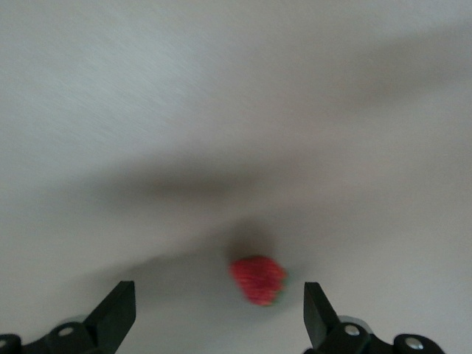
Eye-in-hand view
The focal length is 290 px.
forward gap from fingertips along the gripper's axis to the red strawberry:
2.4cm
